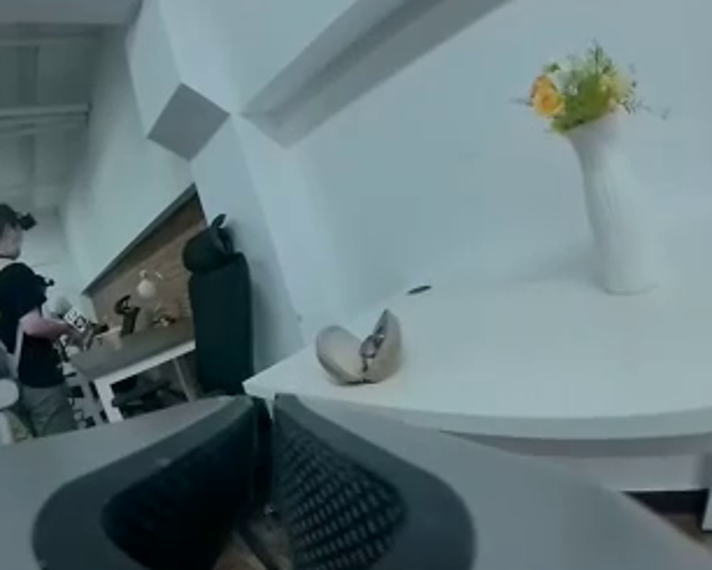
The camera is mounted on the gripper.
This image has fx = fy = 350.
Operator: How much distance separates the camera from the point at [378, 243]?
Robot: about 1.110 m
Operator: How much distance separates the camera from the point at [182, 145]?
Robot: about 1.233 m
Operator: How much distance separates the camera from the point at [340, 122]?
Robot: about 1.043 m
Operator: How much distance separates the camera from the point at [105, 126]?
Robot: about 2.127 m
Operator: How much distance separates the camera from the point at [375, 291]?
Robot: about 1.176 m
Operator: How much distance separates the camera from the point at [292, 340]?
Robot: about 1.197 m
